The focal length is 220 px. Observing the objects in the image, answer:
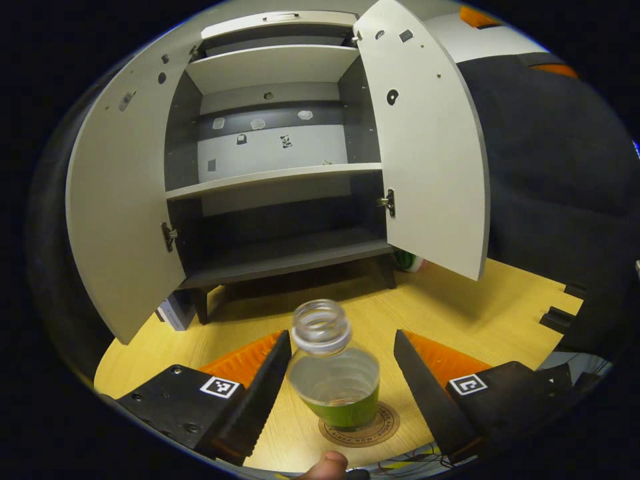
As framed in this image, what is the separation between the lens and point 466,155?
0.205m

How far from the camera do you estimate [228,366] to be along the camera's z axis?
90mm

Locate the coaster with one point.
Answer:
(376, 431)

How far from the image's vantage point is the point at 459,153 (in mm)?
215

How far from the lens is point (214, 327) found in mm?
401

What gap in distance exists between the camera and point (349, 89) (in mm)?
493

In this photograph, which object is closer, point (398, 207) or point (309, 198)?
point (398, 207)

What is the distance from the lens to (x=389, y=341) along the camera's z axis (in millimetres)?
315

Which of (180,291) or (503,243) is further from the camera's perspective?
(503,243)

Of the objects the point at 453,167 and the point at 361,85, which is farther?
the point at 361,85

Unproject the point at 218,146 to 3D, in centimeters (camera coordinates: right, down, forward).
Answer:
(-33.0, -33.4, 56.2)

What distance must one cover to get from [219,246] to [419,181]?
580 millimetres

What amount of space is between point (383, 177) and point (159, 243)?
45.9 cm

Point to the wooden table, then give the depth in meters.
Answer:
(481,313), 0.316 meters

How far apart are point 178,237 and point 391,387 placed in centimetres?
48.4

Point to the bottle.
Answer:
(333, 373)

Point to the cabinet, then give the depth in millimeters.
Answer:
(275, 174), 368 millimeters

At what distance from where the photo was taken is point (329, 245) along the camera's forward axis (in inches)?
19.84

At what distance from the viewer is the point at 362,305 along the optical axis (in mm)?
443

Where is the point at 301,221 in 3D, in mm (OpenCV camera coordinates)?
(-58, -65, 662)

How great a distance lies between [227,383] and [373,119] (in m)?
0.546
